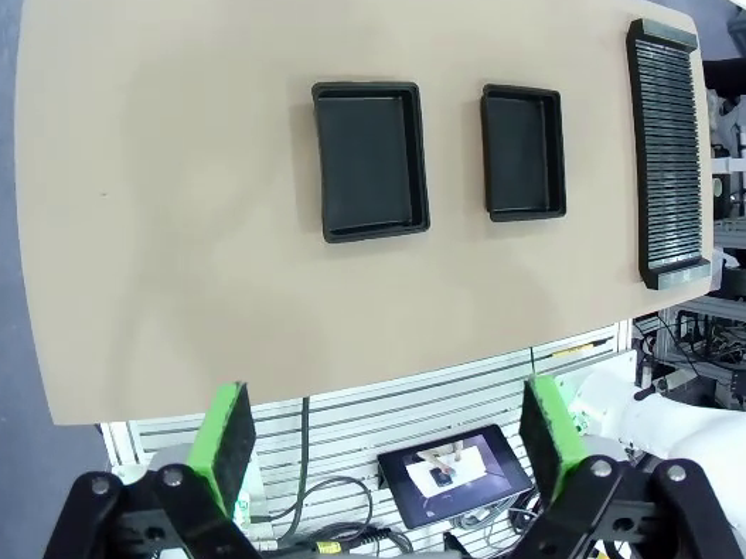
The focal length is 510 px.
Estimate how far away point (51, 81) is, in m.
0.481
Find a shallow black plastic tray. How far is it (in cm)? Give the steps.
Location: (368, 120)
Edges: (321, 163), (422, 155)
Span in the image = √((422 - 321)² + (163 - 155)²) = 101 px
True span ≈ 12.7 cm
Depth = focal length · true span / span in the image = 510 · 12.7 / 101 = 64.1 cm
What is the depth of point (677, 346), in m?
1.944
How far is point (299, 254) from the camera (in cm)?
61.1
